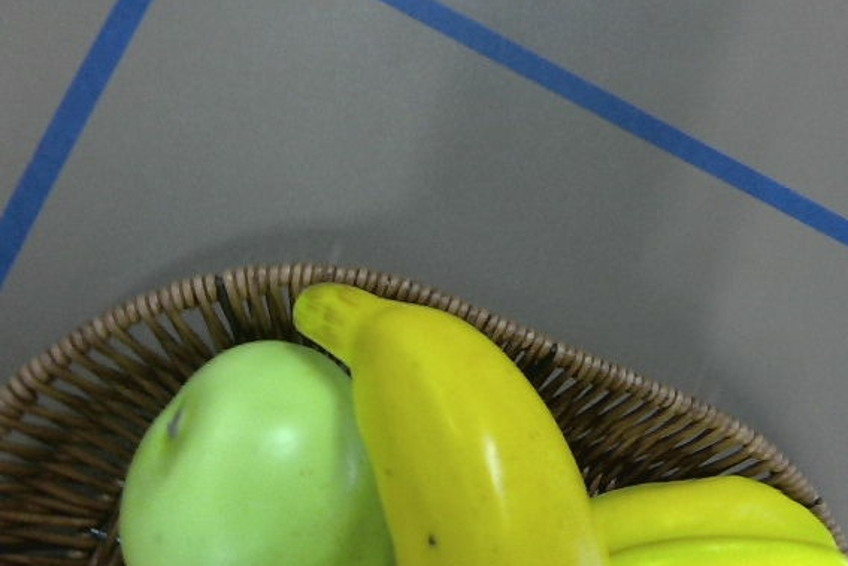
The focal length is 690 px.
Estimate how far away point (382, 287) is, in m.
0.208
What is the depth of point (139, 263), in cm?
23.5
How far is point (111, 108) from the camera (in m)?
0.235
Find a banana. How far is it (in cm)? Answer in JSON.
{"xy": [485, 499], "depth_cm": 12.3}
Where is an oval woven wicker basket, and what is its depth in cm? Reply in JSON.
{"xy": [60, 430], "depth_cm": 20.6}
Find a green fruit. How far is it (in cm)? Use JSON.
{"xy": [250, 514], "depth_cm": 16.9}
